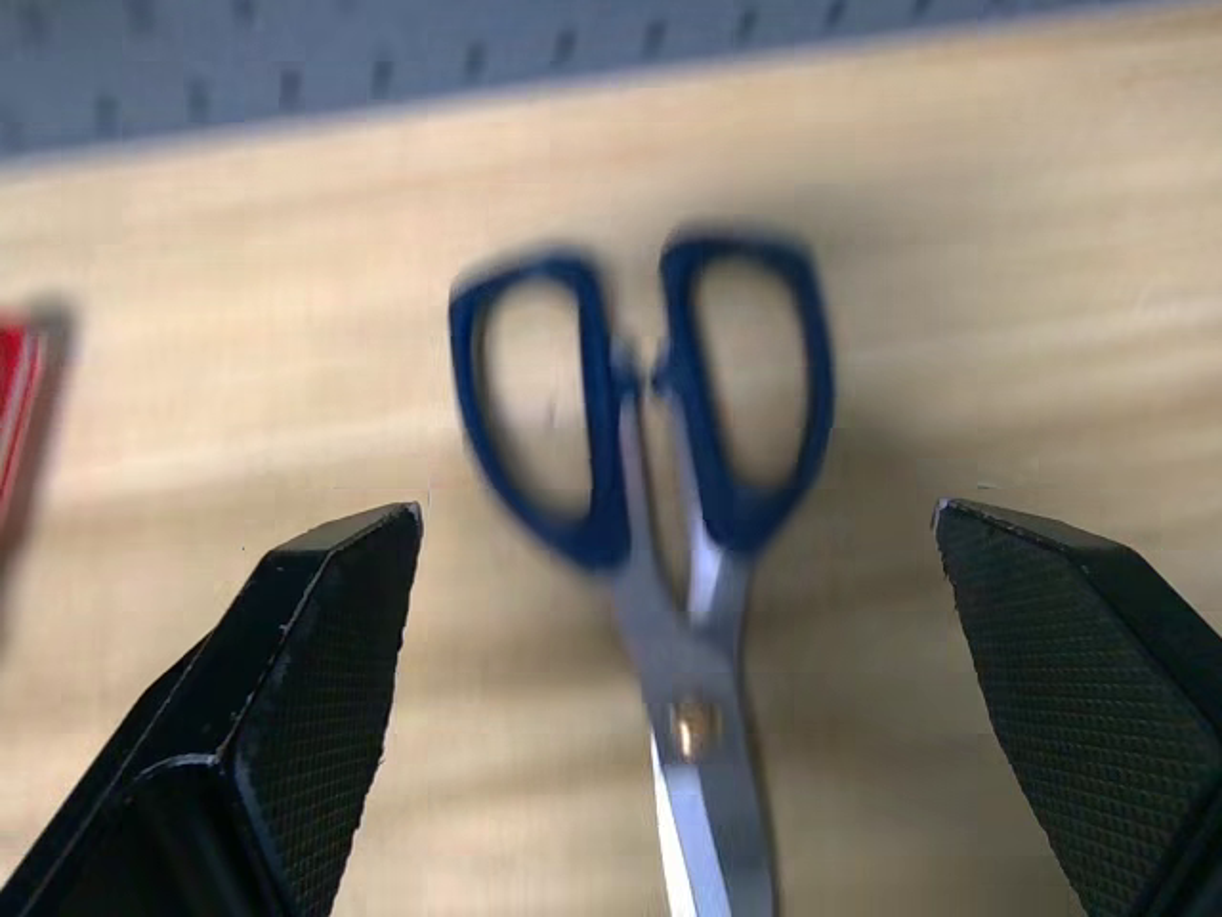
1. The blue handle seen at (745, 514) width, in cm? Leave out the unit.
3.8
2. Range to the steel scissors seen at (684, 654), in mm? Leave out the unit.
155
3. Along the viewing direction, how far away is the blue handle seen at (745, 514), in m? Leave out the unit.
0.162
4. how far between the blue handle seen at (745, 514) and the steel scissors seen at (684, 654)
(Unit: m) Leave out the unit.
0.032
